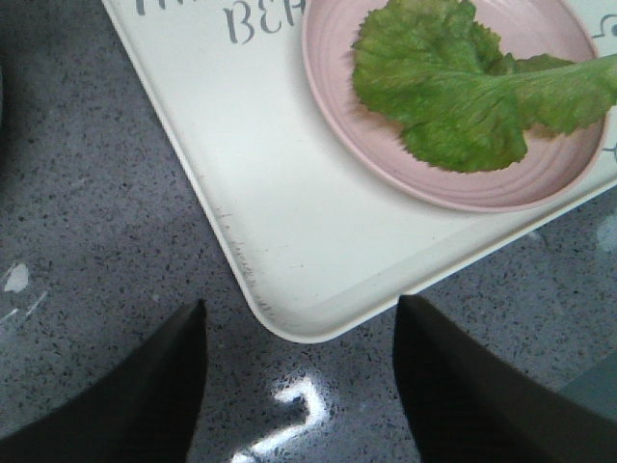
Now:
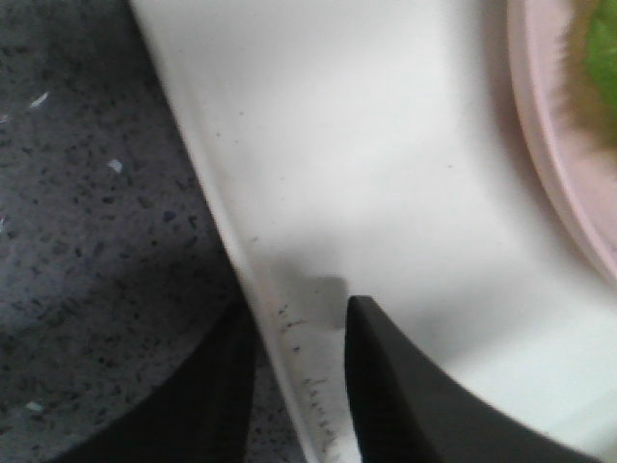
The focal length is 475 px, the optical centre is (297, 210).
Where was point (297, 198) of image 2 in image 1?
[222, 156]
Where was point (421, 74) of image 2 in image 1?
[278, 100]
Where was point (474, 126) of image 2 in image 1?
[309, 120]
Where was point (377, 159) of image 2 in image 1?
[260, 138]
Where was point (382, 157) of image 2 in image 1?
[263, 137]
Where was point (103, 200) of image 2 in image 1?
[131, 161]
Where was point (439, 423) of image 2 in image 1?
on the gripper
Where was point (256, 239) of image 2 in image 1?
[203, 175]
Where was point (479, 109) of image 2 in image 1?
[310, 113]
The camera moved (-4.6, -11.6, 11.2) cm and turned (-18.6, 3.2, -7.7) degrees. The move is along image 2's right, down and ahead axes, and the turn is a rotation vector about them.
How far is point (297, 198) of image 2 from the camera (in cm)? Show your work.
Match in image 1: (222, 156)
Lens distortion: small
Without the rotation = (222, 156) rotated by (18.6, -3.2, 7.7) degrees = (205, -27)
Shift in y = -27 - 198 = -225 px
Pixels from centre = -27 - 210 = -237 px
Depth = (focal length * move down - pixels from centre * move ahead) / shift = (475 * (-11.6) - (-237) * 11.2) / (-225) = (-5510 - (-2654.4)) / (-225) = -2855.6 / (-225) = 12.7 cm
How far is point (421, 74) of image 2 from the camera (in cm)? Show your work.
Match in image 1: (278, 100)
Lens distortion: small
Without the rotation = (278, 100) rotated by (18.6, -3.2, 7.7) degrees = (275, -87)
Shift in y = -87 - 74 = -161 px
Pixels from centre = -87 - 210 = -297 px
Depth = (focal length * move down - pixels from centre * move ahead) / shift = (475 * (-11.6) - (-297) * 11.2) / (-161) = (-5510 - (-3326.4)) / (-161) = -2183.6 / (-161) = 13.6 cm
